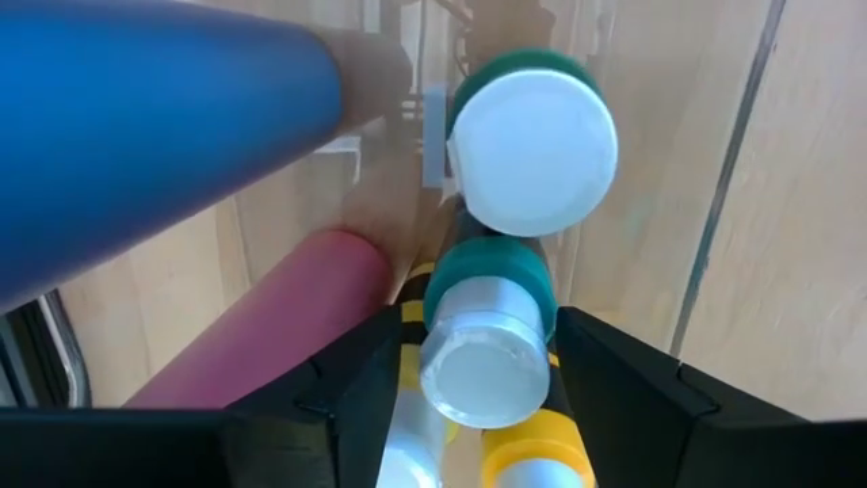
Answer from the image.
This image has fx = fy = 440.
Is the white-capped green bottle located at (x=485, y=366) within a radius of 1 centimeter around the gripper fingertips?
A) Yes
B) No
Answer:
B)
